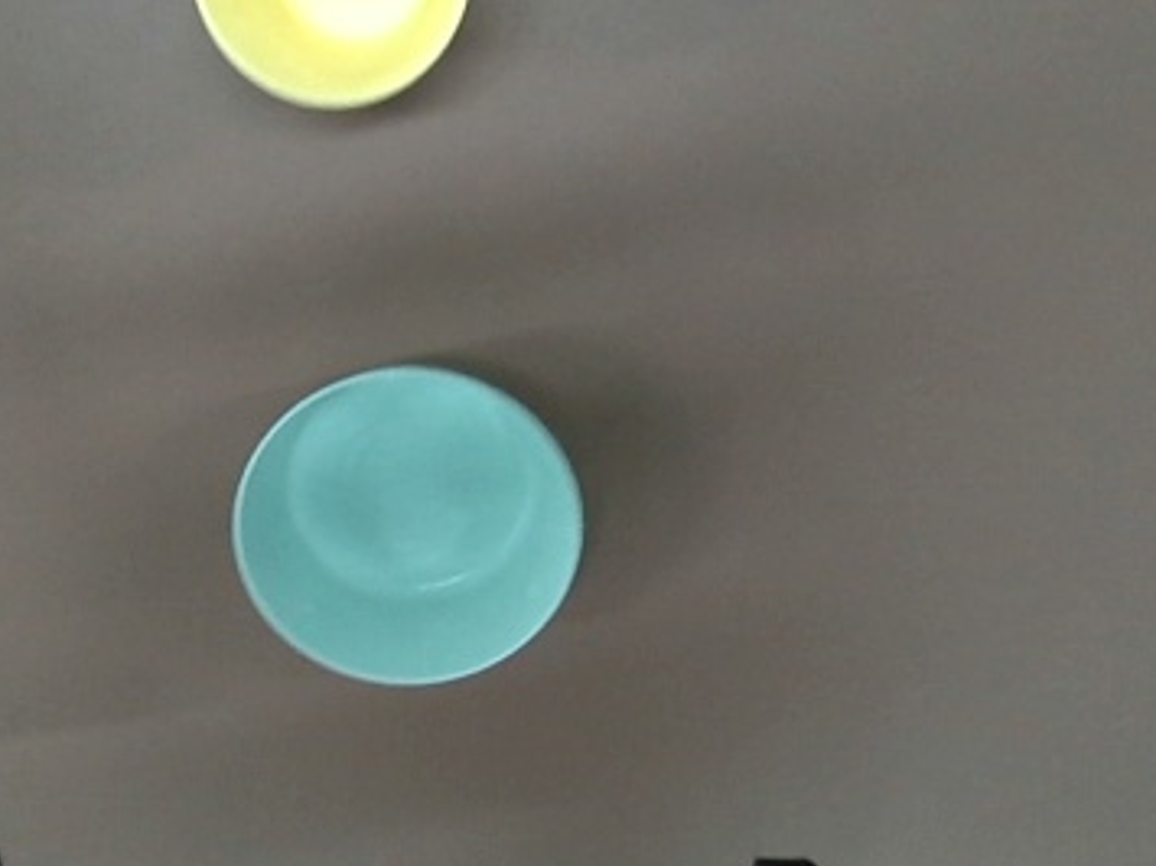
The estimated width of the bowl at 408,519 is 12.7 centimetres.
